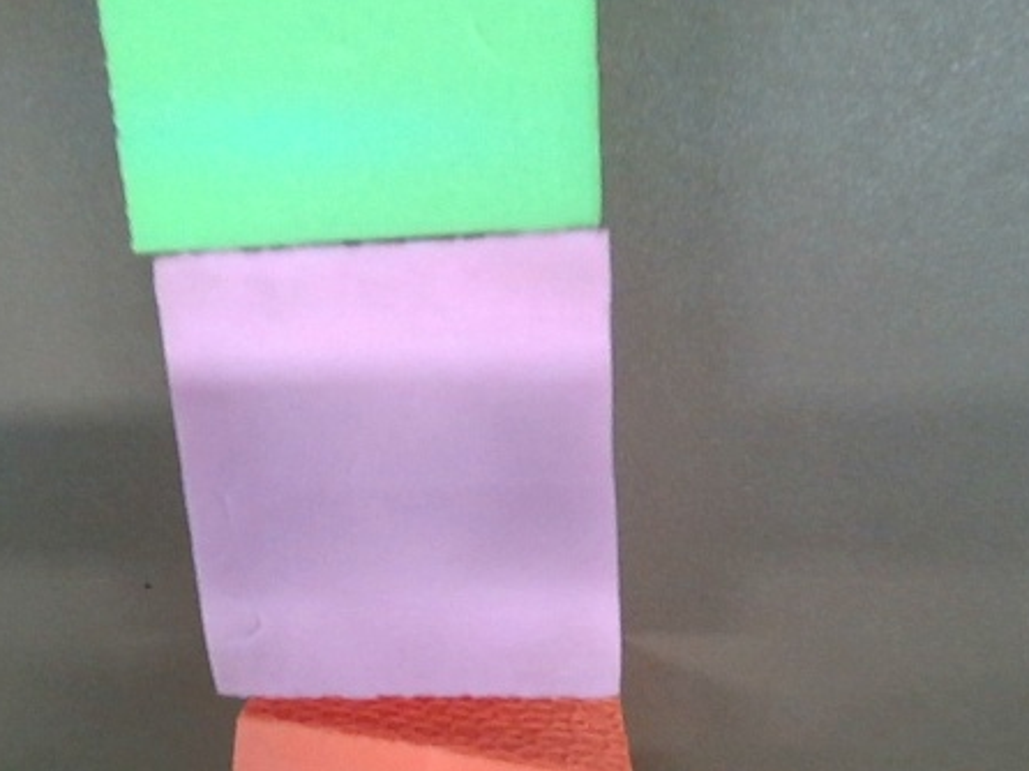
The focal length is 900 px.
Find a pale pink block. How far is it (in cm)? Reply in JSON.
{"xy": [393, 409], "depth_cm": 12.0}
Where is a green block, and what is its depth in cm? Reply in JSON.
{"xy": [308, 100], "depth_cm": 10.6}
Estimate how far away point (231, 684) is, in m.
0.134
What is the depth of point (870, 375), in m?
0.166
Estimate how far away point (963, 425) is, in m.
0.167
